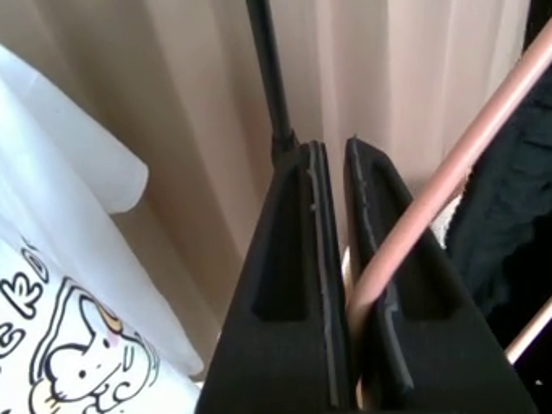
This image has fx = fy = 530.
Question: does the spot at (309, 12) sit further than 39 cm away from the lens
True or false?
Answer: true

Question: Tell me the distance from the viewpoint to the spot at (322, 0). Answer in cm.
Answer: 77

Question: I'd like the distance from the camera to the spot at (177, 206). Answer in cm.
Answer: 89

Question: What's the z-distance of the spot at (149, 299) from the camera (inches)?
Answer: 31

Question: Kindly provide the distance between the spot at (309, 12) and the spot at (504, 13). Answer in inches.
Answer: 22

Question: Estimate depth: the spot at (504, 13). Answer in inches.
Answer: 43

